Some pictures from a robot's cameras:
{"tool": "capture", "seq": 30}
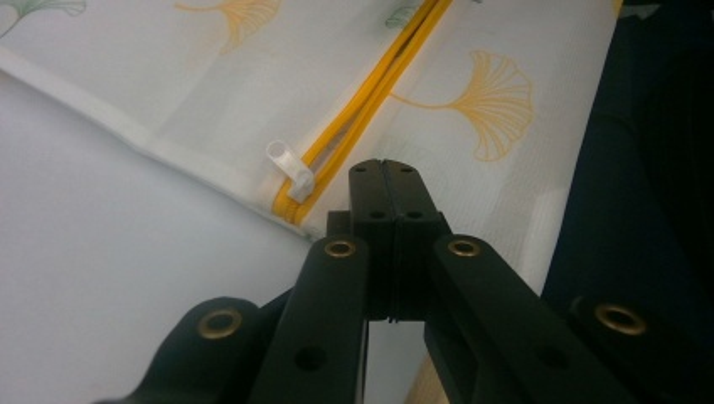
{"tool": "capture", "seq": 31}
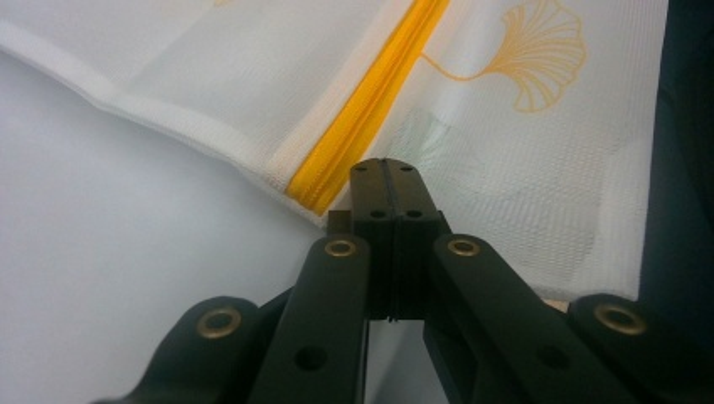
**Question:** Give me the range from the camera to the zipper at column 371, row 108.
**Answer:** approximately 4.8 inches

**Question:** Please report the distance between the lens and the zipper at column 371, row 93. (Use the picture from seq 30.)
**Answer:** approximately 6.3 inches

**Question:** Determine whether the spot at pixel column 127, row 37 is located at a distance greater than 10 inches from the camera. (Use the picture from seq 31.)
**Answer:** nope

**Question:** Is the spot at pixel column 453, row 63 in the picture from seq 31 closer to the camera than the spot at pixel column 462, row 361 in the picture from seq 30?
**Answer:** nope

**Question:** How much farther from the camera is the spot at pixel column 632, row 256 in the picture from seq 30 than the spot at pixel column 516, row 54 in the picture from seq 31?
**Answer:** 1.7 inches

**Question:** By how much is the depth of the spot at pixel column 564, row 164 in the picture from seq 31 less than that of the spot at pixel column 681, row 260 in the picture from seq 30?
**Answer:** 2.8 inches

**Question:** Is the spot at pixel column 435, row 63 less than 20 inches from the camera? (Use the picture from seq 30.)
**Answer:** yep

